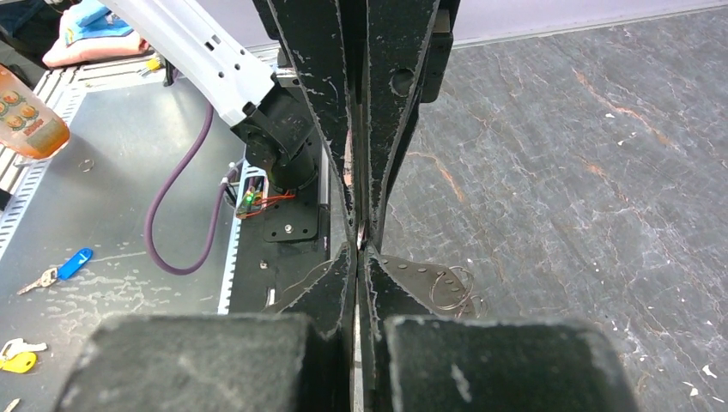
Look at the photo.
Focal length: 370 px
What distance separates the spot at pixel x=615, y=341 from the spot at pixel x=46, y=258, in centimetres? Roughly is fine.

69 centimetres

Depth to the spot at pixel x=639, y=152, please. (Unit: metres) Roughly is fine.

0.46 metres

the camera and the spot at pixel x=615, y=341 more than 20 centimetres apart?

yes

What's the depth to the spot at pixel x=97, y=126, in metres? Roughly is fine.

0.63 metres

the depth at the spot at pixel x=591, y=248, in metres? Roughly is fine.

0.40 metres

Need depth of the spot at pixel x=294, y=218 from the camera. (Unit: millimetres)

467 millimetres

